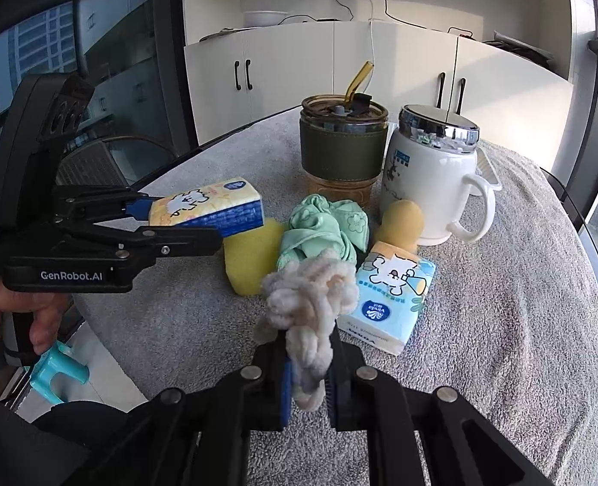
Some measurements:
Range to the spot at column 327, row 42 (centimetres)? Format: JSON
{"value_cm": 67.2}
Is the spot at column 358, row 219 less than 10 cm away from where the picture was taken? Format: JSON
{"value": false}
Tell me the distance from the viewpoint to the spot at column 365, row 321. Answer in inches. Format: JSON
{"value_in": 6.0}
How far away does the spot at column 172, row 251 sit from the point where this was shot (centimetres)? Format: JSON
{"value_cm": 13.7}
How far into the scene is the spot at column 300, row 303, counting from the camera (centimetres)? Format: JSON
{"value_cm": 9.7}
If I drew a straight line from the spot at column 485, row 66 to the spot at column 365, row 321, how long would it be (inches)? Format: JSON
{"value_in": 31.2}
